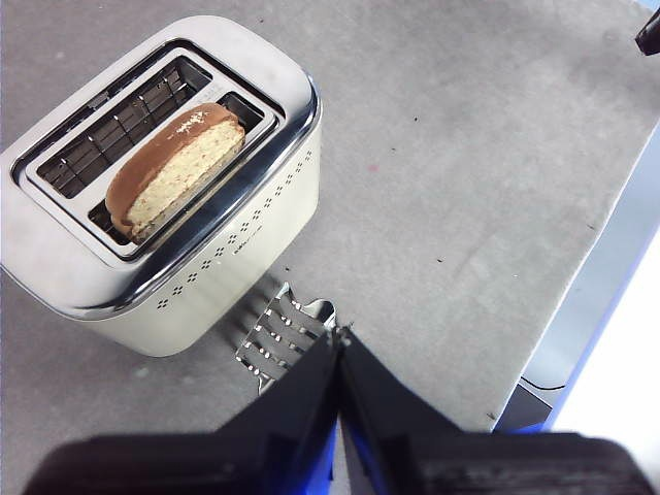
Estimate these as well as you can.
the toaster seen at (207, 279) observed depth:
36 cm.
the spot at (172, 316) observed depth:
36 cm.
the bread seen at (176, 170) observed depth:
29 cm.
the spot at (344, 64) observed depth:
61 cm.
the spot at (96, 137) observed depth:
36 cm.
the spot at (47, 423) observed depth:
43 cm.
